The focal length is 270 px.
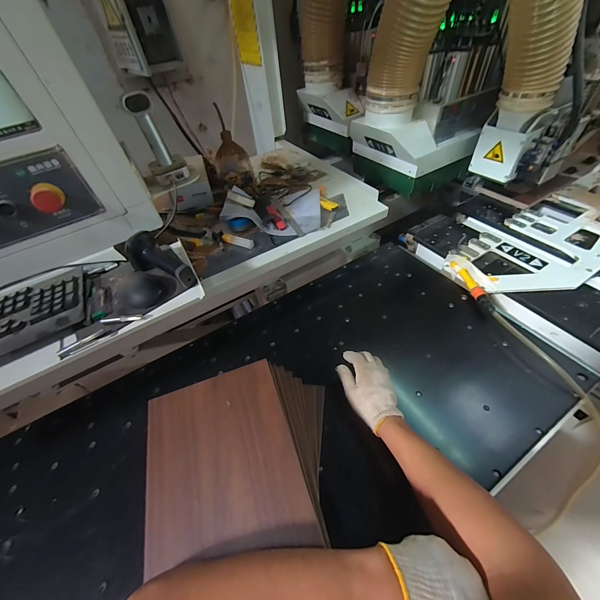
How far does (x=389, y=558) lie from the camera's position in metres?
0.270

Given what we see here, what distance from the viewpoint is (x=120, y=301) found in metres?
0.526

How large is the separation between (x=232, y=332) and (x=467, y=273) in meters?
0.664

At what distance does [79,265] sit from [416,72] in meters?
1.038

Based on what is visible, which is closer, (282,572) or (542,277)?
(282,572)

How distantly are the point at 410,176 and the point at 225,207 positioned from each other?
2.094 ft

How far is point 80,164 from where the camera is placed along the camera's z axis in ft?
1.614

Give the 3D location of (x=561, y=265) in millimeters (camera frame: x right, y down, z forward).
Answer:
(742, -98, 775)

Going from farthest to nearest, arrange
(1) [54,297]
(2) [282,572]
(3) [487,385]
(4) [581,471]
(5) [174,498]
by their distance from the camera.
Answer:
(4) [581,471] → (3) [487,385] → (1) [54,297] → (5) [174,498] → (2) [282,572]

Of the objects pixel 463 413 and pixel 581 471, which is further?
pixel 581 471

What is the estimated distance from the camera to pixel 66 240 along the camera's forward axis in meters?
0.569

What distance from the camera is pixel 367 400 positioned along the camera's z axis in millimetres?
514

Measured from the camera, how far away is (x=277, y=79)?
1093 millimetres

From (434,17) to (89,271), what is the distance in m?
1.046

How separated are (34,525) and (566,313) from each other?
121.9 centimetres

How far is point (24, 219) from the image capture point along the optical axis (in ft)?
1.669

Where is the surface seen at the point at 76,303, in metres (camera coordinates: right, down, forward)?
(-0.406, 0.006, 0.495)

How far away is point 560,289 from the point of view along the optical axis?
725 mm

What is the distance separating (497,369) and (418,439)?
0.296 m

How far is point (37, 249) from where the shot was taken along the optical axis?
0.558 meters

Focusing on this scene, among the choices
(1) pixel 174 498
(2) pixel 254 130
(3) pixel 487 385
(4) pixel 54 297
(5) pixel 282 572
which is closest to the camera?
(5) pixel 282 572

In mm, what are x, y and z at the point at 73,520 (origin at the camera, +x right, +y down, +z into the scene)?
(-401, 391, 484)

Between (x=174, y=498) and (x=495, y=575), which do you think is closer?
(x=495, y=575)
